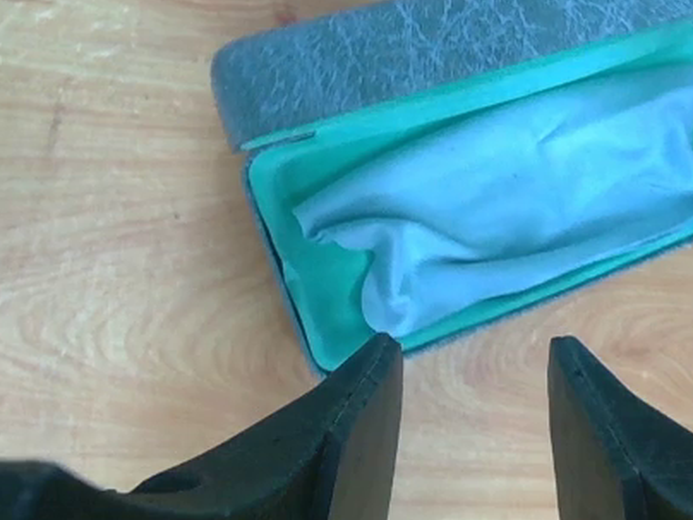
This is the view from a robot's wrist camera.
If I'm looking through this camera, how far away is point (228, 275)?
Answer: 0.213 m
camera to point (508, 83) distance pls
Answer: 0.209 m
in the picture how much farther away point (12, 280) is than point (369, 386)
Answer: 0.093 m
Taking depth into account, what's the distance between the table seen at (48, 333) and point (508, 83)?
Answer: 0.141 m
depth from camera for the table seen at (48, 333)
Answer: 0.208 m
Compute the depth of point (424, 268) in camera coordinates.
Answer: 0.211 m
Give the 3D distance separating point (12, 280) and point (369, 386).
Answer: 0.128 m
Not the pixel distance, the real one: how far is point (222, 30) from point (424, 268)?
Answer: 0.084 m
